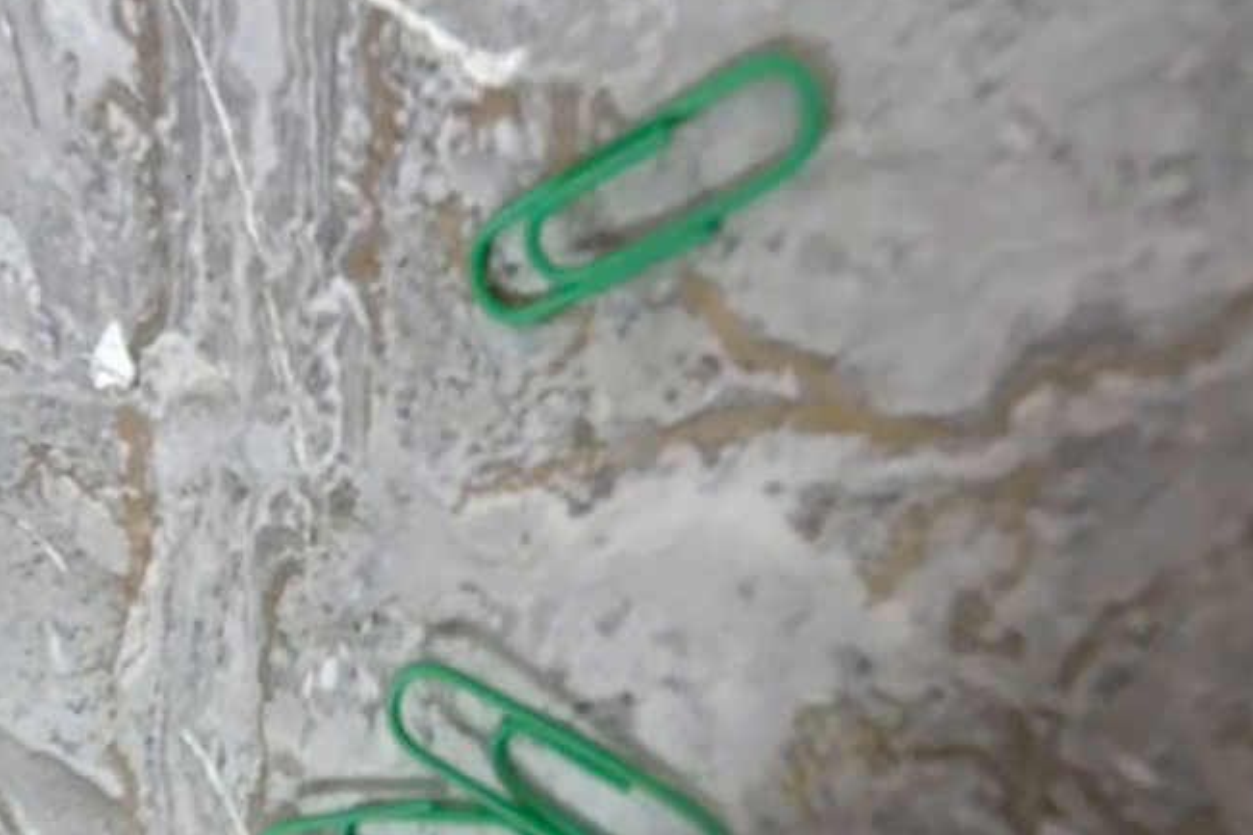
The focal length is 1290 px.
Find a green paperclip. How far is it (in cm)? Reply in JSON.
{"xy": [784, 68], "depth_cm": 8.0}
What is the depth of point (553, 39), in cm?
8.9
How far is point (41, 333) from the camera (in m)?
0.13
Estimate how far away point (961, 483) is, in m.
0.08
